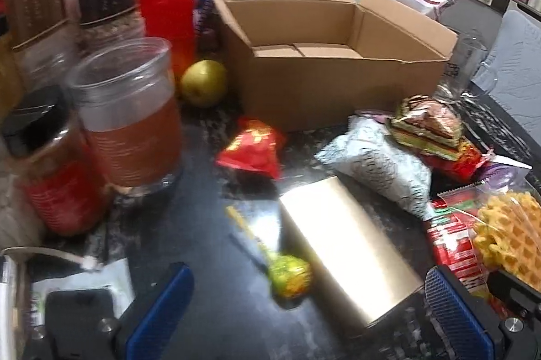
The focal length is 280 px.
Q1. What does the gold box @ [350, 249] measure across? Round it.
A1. 5 centimetres

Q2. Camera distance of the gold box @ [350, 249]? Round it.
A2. 16 centimetres

